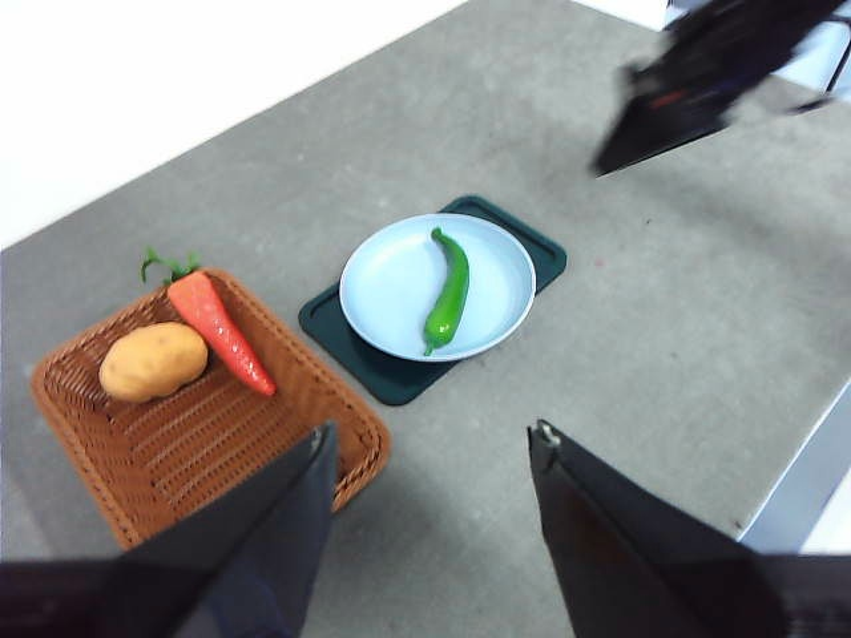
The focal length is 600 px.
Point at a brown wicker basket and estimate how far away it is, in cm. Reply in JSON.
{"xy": [154, 459], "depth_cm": 52.8}
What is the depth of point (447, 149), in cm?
80.8
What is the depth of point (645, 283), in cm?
64.4
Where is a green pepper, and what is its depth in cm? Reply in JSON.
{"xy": [444, 318], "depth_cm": 59.8}
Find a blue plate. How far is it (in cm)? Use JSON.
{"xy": [394, 275], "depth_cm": 66.5}
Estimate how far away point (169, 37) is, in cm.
74.4
